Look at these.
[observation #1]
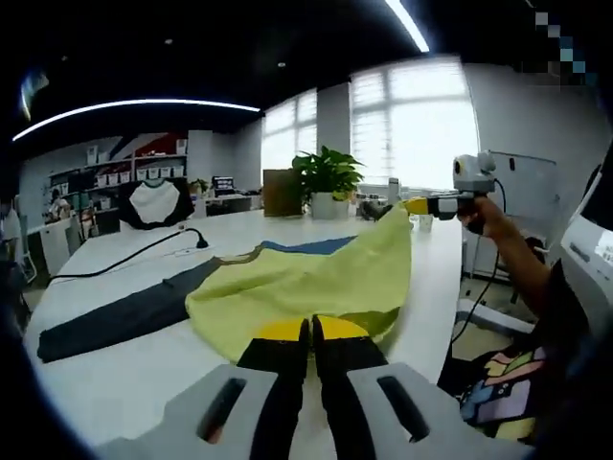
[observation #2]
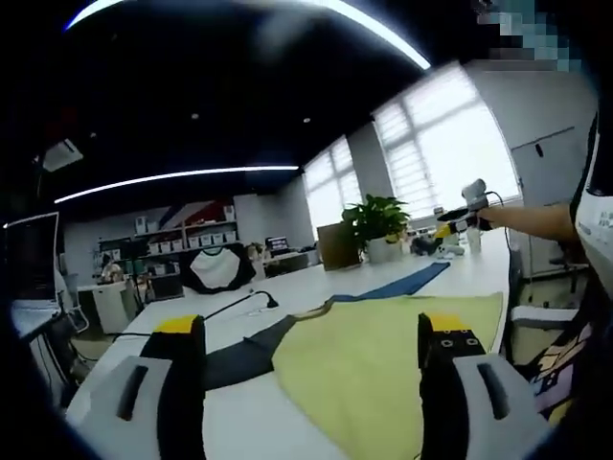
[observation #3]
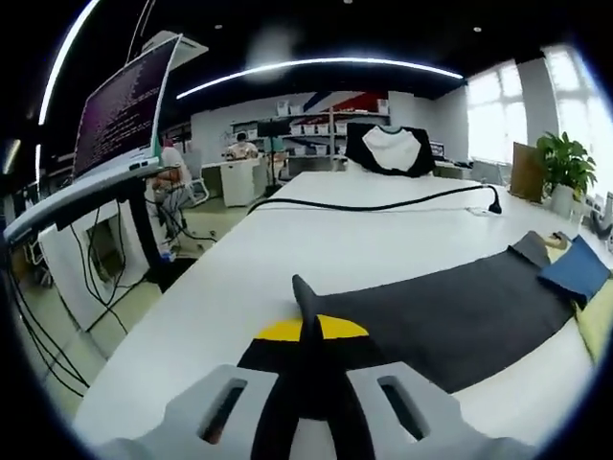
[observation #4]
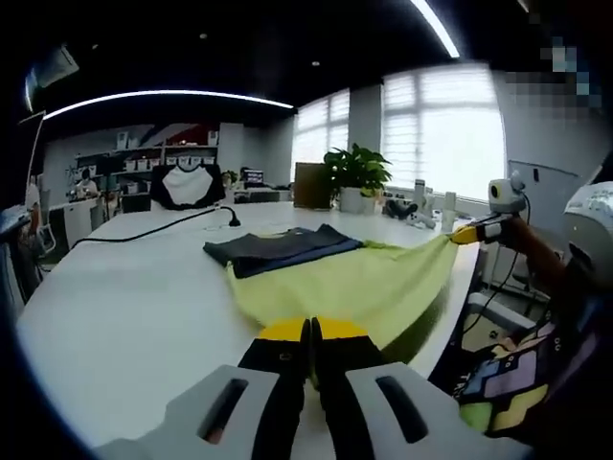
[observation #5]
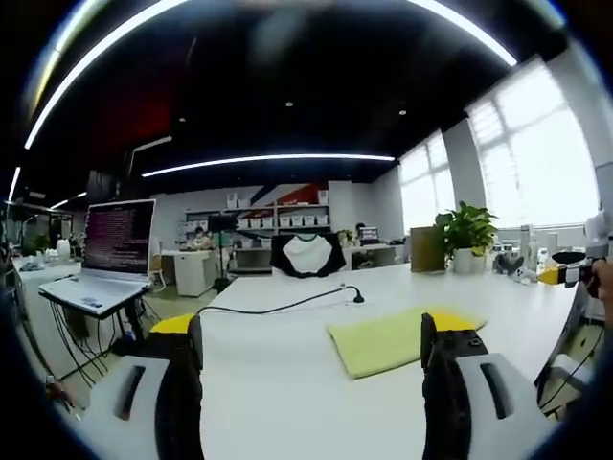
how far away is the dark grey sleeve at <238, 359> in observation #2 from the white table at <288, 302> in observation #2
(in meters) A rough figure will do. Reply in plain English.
Just about 0.3 m.
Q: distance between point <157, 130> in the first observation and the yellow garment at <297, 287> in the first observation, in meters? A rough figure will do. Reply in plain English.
Somewhere around 5.5 m.
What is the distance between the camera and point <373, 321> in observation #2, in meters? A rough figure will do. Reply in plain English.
0.4 m, roughly.
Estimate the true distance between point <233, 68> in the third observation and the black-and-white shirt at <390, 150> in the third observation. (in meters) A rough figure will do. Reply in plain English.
The distance is about 3.9 m.
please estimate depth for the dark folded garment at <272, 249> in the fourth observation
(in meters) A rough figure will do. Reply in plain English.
Roughly 0.4 m.
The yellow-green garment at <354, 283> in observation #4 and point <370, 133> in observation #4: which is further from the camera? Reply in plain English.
Point <370, 133> in observation #4 is further away.
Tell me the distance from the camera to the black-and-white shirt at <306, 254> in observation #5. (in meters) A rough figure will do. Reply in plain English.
Somewhere near 1.3 m.
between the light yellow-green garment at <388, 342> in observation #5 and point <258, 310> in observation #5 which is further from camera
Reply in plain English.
Point <258, 310> in observation #5, by depth.
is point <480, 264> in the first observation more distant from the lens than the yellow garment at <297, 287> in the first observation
yep
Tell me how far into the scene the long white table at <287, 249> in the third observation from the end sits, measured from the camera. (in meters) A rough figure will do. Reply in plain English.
Its depth is about 0.2 m.
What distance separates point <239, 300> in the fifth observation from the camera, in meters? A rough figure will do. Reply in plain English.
Its depth is about 0.7 m.
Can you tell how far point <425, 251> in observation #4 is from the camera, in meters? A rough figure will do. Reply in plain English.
Depth: 0.3 m.
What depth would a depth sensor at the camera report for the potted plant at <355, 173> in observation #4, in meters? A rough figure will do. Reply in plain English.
Somewhere near 1.0 m.
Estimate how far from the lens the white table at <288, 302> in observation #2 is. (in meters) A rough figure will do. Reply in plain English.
Maybe 0.6 m.
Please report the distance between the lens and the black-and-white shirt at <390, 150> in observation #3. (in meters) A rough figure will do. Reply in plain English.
About 0.9 m from the camera.
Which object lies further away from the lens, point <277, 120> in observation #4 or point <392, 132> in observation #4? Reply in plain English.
Point <277, 120> in observation #4, it's more distant.
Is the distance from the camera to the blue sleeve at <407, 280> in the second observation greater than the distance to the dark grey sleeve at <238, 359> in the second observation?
yep
